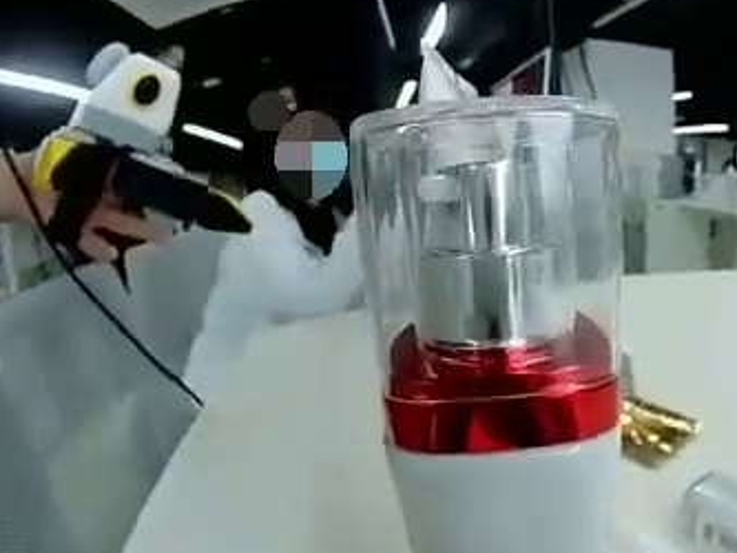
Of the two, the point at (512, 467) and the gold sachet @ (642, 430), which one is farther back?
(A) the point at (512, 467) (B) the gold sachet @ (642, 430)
(B)
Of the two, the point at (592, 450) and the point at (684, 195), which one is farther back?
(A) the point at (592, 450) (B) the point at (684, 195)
(B)
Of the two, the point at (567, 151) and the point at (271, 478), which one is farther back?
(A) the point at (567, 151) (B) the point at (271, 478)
(B)
